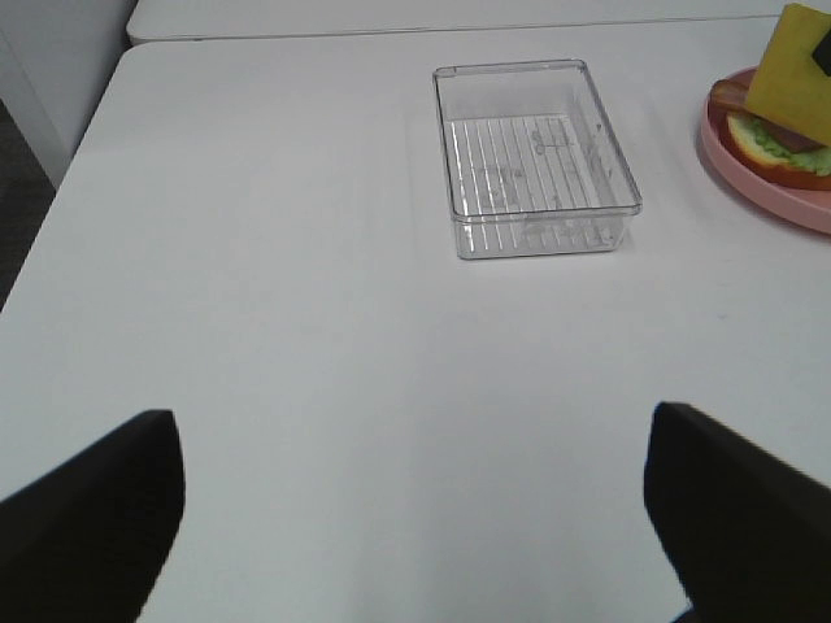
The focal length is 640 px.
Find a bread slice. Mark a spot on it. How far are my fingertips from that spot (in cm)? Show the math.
Where the fingertips would meet: at (412, 451), depth: about 12.1 cm
Bread slice: at (771, 168), depth: about 50.5 cm
Forward = object depth - fingertip depth = 50.5 - 12.1 = 38.4 cm
Right of the fingertips: about 28.0 cm
Down from the fingertips: about -12.2 cm
Straight-line distance = sqrt(forward^2 + right^2 + down^2) = sqrt(38.4^2 + 28.0^2 + (-12.2)^2) = 49.1 cm
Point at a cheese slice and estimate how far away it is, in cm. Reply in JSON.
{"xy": [788, 94], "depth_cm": 48.8}
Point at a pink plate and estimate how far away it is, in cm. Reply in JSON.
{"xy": [806, 208], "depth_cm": 47.2}
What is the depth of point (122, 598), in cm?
9.8
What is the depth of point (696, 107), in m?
0.597
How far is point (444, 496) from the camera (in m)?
0.361
